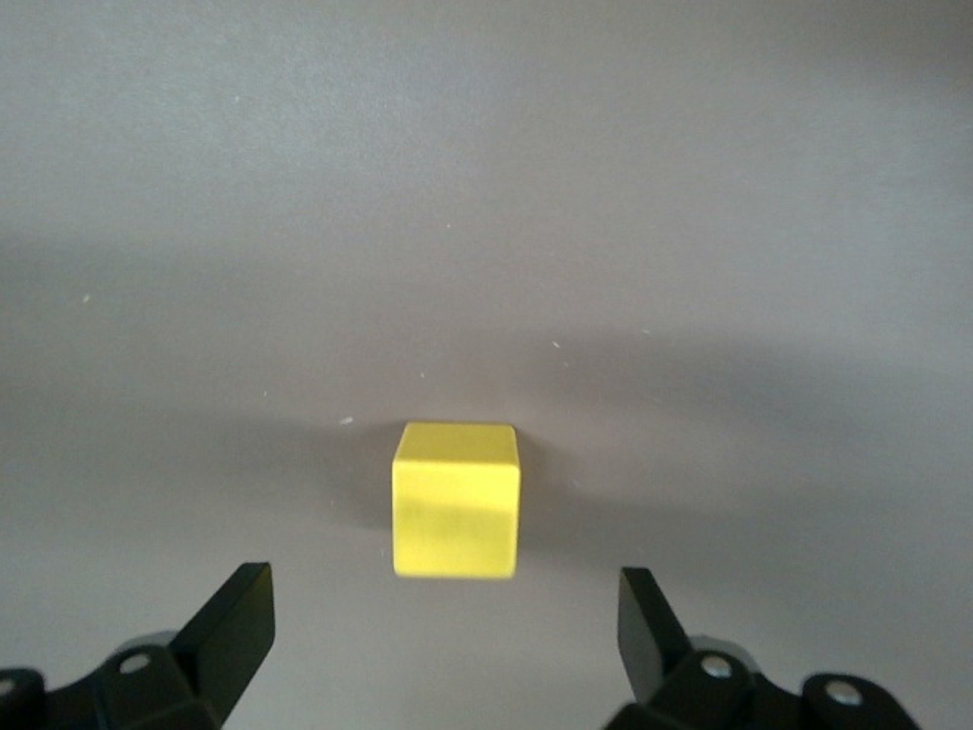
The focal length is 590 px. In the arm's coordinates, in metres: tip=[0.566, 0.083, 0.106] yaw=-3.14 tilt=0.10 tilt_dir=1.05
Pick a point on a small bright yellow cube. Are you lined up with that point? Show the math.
Small bright yellow cube: pixel (453, 470)
Spot straight below the gripper: (469, 488)
Error right in the image ~ -0.006 m
Error up in the image ~ 0.008 m
Image right, in the arm's axes = (cos(yaw), sin(yaw)) = (cos(-3.14), sin(-3.14)) = (-1.000, -0.002)
Image up, in the arm's axes = (-sin(yaw), cos(yaw)) = (0.002, -1.000)
Move = error right * image right + error up * image up = -0.006 * (-1.000, -0.002) + 0.008 * (0.002, -1.000) = (0.006, -0.008) m
Goal = tip + move = (0.566, 0.083) + (0.006, -0.008) = (0.572, 0.075) m
Distance to move = sqrt(0.006**2 + (-0.008)**2) = 0.010 m
Lined up (within 0.02 m)? 0.010 < 0.02, so yes
